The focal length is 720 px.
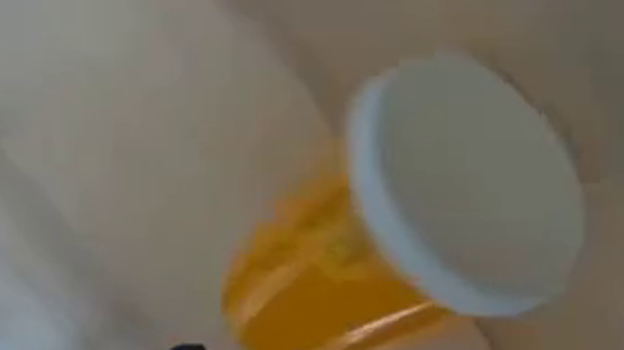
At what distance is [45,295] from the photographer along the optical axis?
0.888 feet

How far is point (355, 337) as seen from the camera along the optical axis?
5.49 inches

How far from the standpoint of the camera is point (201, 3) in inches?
6.23

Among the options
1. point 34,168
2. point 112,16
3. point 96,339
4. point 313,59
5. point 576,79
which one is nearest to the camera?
point 576,79

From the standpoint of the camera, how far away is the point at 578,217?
122 millimetres

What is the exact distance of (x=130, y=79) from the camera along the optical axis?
0.18 meters

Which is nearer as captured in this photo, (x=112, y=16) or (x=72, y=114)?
(x=112, y=16)

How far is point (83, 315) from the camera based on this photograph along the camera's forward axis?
266 millimetres

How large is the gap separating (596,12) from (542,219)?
3.5 centimetres

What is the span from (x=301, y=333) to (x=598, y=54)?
0.08 meters

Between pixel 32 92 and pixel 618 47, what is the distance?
153 mm

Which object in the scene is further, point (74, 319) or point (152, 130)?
point (74, 319)

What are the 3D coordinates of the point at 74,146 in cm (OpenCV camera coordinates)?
(-6.6, -0.7, 20.9)

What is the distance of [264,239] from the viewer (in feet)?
0.51

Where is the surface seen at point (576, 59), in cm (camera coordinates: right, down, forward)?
(4.5, -2.0, 12.3)

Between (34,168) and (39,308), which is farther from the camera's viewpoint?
(39,308)

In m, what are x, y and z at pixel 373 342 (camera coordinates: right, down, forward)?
(0.012, 0.033, 0.140)

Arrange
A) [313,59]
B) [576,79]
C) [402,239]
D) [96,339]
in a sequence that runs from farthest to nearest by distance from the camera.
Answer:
[96,339] → [313,59] → [576,79] → [402,239]

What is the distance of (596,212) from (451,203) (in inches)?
1.85

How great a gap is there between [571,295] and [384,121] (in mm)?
72

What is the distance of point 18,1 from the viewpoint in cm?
18.7

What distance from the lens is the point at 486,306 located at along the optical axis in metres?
0.10
